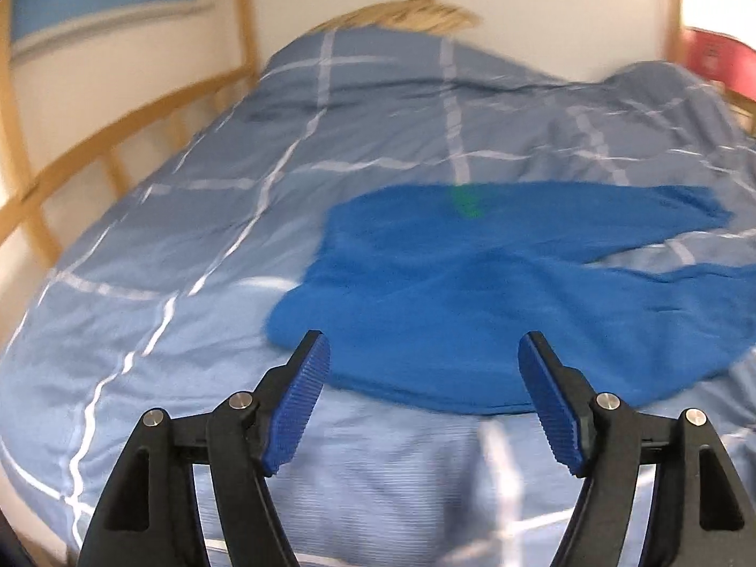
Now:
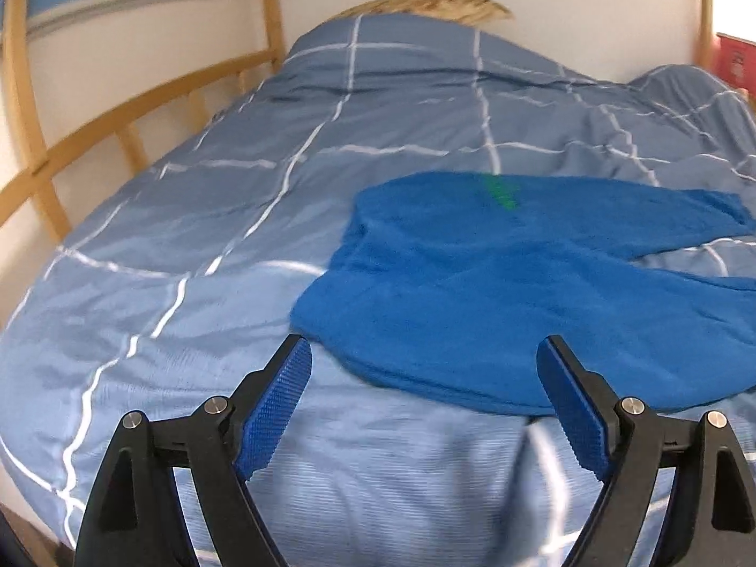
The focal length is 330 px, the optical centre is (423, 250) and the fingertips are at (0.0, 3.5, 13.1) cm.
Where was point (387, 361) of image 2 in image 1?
[351, 368]
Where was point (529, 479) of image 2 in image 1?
[480, 469]
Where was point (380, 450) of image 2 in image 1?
[345, 446]
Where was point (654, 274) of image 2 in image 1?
[607, 274]
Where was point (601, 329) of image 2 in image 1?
[554, 330]
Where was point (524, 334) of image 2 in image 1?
[481, 339]
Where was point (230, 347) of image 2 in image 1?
[214, 359]
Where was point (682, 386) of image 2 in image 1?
[636, 379]
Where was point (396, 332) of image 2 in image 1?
[360, 340]
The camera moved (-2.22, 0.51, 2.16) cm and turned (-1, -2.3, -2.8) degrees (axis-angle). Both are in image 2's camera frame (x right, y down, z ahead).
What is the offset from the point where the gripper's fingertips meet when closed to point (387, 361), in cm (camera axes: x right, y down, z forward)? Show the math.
In image 1: (351, 368)
Lens distortion: too large to triangulate
Depth by eye ≈ 20.0 cm
Right of the camera ≈ -2.3 cm
Down from the camera ≈ 7.0 cm
From the fingertips = (right, down, depth) - fingertips = (-2.3, 7.0, 20.0) - (0.0, 3.5, 13.1) = (-2.3, 3.5, 6.9) cm
Between the fingers? no
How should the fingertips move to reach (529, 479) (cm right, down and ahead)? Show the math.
In image 1: (480, 469)
Lens distortion: too large to triangulate
Depth by eye ≈ 13.6 cm
Right of the camera ≈ 5.6 cm
Down from the camera ≈ 12.0 cm
From the fingertips = (right, down, depth) - fingertips = (5.6, 12.0, 13.6) - (0.0, 3.5, 13.1) = (5.6, 8.5, 0.5) cm
Between the fingers? no
